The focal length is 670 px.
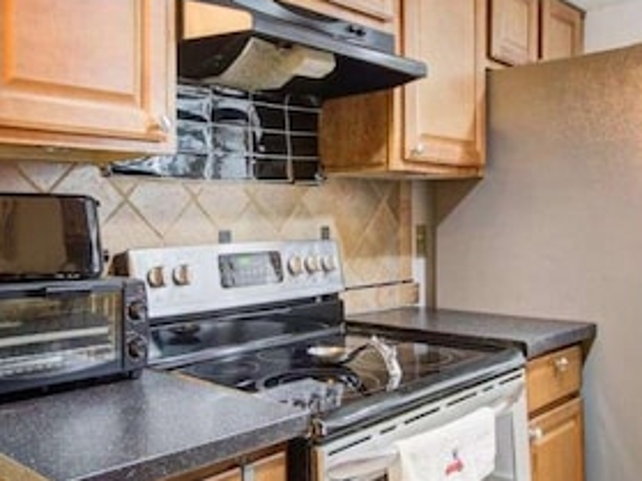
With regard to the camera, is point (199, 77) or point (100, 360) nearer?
point (100, 360)

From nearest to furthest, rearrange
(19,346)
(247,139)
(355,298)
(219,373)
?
(19,346) < (219,373) < (247,139) < (355,298)

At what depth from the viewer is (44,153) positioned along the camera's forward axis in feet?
4.37

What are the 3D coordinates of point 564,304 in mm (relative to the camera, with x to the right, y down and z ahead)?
(766, 200, 2251)

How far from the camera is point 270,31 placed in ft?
4.69

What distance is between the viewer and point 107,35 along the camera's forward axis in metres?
1.25

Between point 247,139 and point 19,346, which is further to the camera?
point 247,139

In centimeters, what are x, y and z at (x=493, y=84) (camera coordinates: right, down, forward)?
(59, -55, 238)

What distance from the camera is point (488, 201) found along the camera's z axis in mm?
2430

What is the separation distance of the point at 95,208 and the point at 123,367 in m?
0.33

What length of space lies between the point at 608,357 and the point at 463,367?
751 mm

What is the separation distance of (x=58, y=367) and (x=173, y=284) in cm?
50

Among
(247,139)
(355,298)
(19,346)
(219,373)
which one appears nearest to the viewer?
(19,346)

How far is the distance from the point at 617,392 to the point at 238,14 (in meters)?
1.60

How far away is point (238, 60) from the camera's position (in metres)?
1.63

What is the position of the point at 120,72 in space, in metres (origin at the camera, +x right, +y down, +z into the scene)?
(-0.40, -0.33, 1.27)

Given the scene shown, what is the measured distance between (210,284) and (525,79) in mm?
1288

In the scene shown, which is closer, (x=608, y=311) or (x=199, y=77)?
(x=199, y=77)

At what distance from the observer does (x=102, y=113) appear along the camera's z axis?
124cm

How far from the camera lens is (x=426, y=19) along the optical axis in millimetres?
2133

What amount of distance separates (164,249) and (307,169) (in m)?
0.64

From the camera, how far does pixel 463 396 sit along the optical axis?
159cm

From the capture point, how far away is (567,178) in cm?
222
